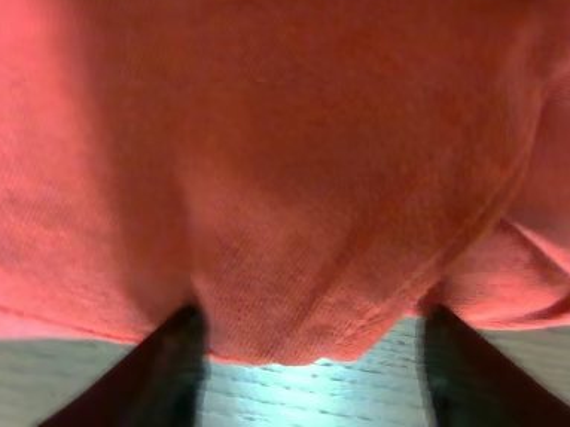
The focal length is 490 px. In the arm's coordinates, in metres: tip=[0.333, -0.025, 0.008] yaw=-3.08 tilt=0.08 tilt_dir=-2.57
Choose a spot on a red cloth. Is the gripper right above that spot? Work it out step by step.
Red cloth: at (282, 106)
Where the gripper would land: (306, 305)
Gap right in the picture: about -0.005 m
Gap up in the picture: about 0.042 m
Picture right, in the arm's axes = (cos(yaw), sin(yaw)) = (cos(-3.08), sin(-3.08)) = (-0.998, -0.062)
Picture up, in the arm's axes = (-sin(yaw), cos(yaw)) = (0.062, -0.998)
Move = gap right * picture right + gap up * picture up = -0.005 * (-0.998, -0.062) + 0.042 * (0.062, -0.998) = (0.008, -0.042) m
New position = tip + move = (0.333, -0.025) + (0.008, -0.042) = (0.341, -0.067) m
Length of the move = sqrt(0.008^2 + (-0.042)^2) = 0.043 m
Lined up (within 0.02 m)? 0.043 >= 0.02, so no
